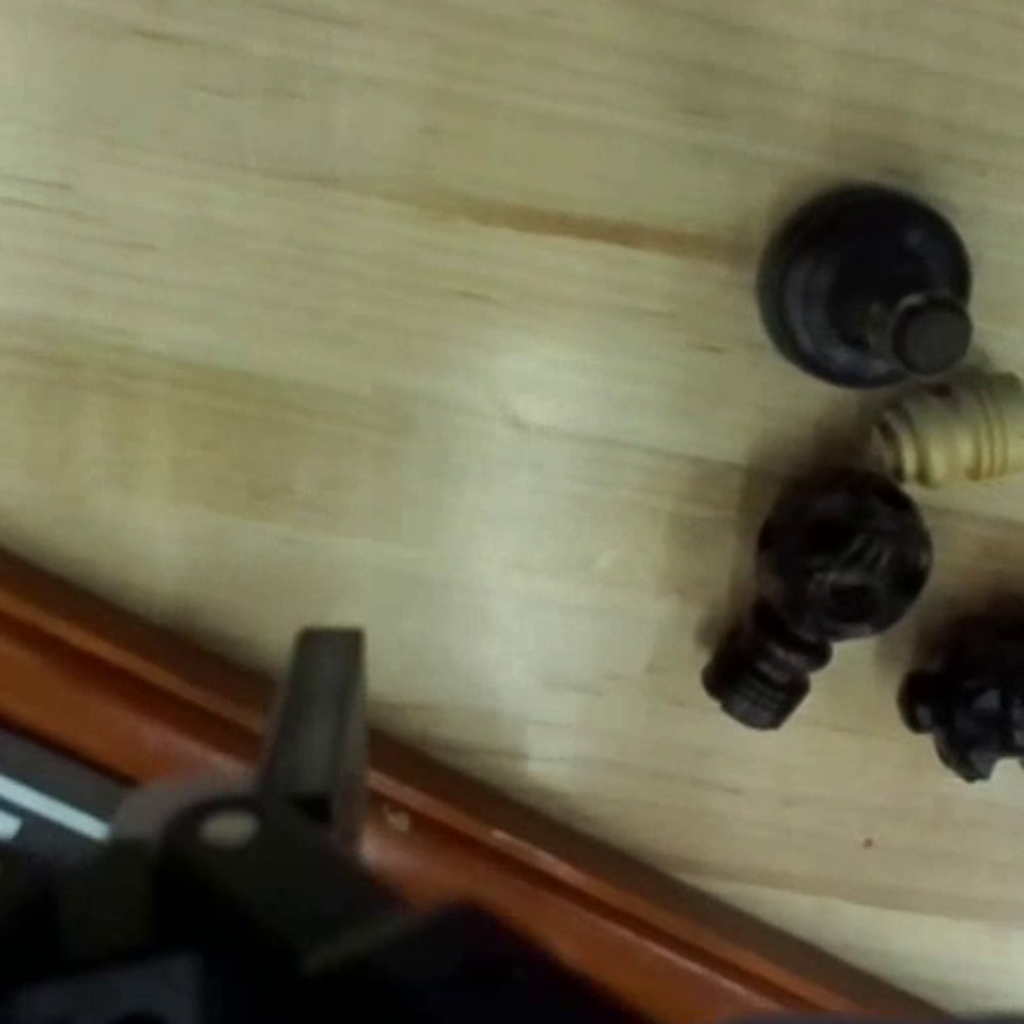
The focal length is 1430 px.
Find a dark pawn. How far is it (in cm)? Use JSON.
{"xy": [839, 538], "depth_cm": 21.9}
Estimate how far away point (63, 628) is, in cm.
23.0
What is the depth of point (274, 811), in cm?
11.7
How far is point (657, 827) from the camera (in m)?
0.264
